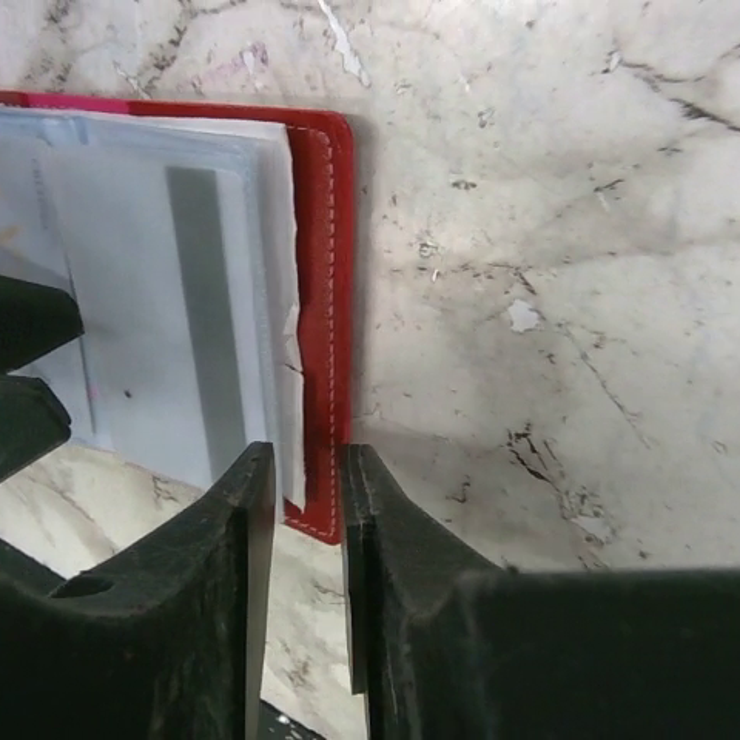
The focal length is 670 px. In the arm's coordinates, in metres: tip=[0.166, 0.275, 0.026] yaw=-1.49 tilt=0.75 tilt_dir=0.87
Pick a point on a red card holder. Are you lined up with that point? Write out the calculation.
Red card holder: pixel (318, 130)
Spot straight below the gripper: (331, 440)
Offset right in the image ≈ -0.001 m
Offset up in the image ≈ 0.068 m
Image right, in the arm's axes = (cos(yaw), sin(yaw)) = (cos(-1.49), sin(-1.49)) = (0.081, -0.997)
Image up, in the arm's axes = (-sin(yaw), cos(yaw)) = (0.997, 0.081)
Move = offset right * image right + offset up * image up = -0.001 * (0.081, -0.997) + 0.068 * (0.997, 0.081) = (0.068, 0.007) m
Goal = tip + move = (0.166, 0.275) + (0.068, 0.007) = (0.234, 0.282) m
Length of the move = sqrt(0.068^2 + 0.007^2) = 0.068 m
Lined up (within 0.02 m)? 0.068 >= 0.02, so no
